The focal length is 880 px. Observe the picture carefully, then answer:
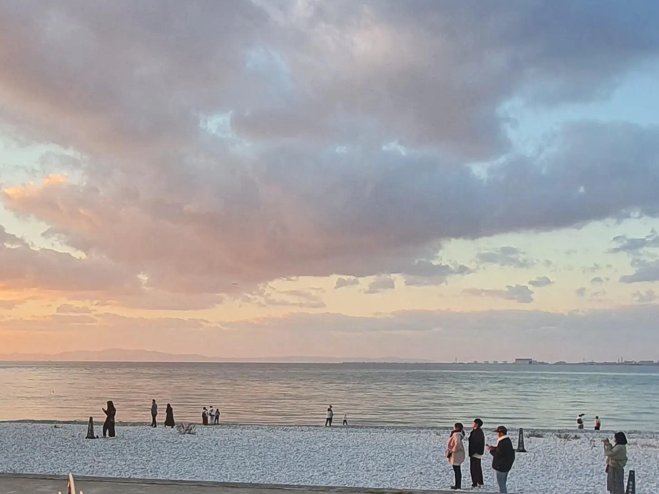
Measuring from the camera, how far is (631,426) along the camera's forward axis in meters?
64.0

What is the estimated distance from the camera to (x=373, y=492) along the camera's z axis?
15.1m

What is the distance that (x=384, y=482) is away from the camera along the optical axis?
2463cm

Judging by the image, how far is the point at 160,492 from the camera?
14.4 m

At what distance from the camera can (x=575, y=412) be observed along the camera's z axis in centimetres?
7849

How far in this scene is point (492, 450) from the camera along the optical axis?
20.8 metres

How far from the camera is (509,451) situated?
65.6 feet

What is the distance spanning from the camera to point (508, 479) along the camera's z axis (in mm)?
26290
